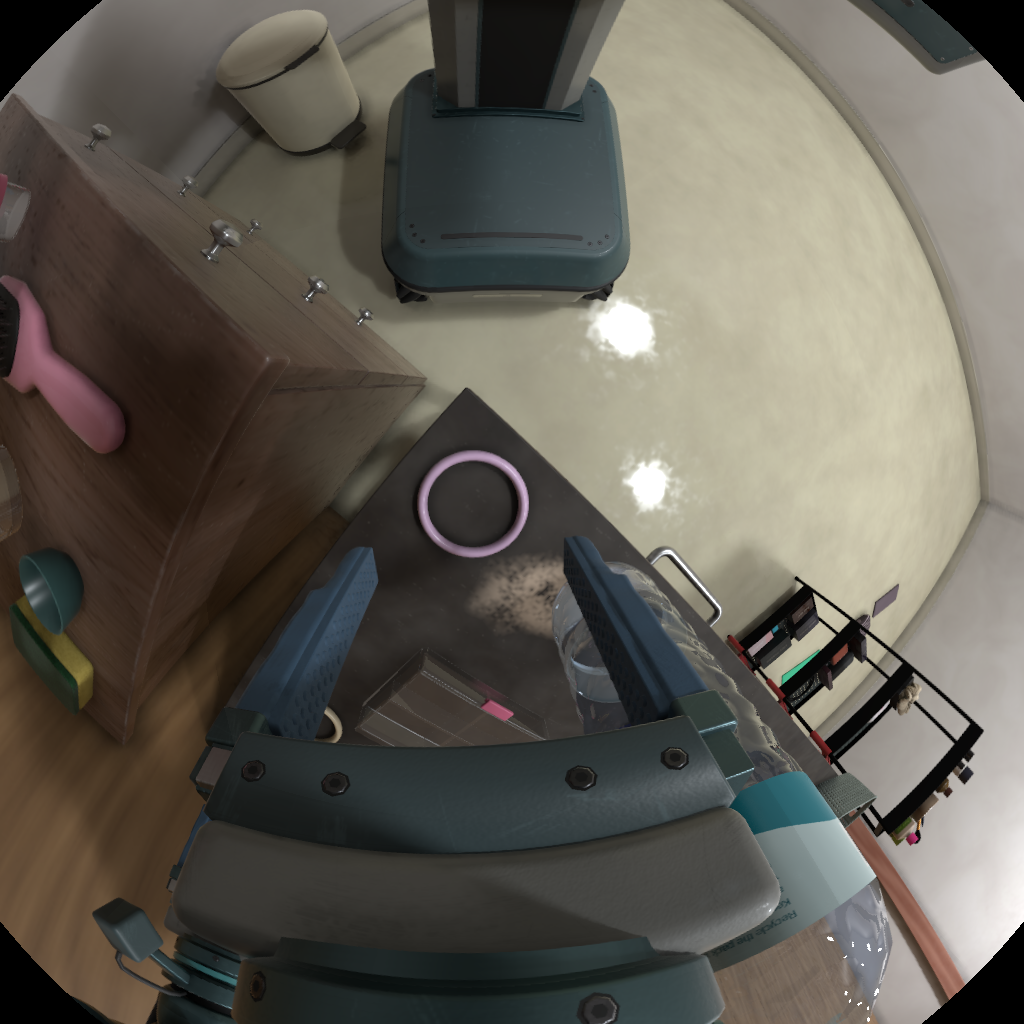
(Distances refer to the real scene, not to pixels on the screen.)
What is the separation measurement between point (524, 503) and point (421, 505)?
0.203 feet

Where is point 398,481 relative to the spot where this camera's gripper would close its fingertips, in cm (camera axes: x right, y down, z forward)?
(-5.1, -3.9, 6.8)

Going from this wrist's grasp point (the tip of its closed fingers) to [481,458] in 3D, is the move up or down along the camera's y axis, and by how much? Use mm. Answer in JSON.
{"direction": "up", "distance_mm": 51}

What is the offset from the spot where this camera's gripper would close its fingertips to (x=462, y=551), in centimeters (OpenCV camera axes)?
(-1.3, 0.4, 7.9)

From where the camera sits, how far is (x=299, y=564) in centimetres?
68.2

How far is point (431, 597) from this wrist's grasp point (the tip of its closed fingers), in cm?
10.9

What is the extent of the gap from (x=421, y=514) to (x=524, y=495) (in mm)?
63

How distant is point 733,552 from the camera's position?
1096mm

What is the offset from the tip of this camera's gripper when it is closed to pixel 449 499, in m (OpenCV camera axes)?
(-0.020, -0.028, 0.075)

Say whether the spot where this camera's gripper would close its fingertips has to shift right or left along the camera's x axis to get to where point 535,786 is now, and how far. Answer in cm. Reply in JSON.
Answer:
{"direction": "right", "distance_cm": 2.2}

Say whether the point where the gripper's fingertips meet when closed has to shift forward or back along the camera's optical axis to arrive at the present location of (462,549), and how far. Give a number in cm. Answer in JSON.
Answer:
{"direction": "forward", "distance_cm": 7.9}

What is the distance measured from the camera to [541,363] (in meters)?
0.879

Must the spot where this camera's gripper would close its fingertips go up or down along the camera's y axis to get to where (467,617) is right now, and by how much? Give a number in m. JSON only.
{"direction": "down", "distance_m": 0.053}

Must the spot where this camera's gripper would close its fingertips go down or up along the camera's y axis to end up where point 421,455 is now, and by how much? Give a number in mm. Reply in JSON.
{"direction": "up", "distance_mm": 54}

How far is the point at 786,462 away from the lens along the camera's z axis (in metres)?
1.018

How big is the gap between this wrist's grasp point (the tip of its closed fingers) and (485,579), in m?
0.097

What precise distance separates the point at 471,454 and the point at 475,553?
0.062 meters

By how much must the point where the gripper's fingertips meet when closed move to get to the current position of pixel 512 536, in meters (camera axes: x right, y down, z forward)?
(0.019, -0.005, 0.078)

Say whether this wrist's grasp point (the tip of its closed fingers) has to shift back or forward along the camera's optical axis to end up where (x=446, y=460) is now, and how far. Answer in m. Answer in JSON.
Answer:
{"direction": "forward", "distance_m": 0.060}

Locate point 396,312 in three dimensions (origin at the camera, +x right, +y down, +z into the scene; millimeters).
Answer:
(-267, -462, 809)
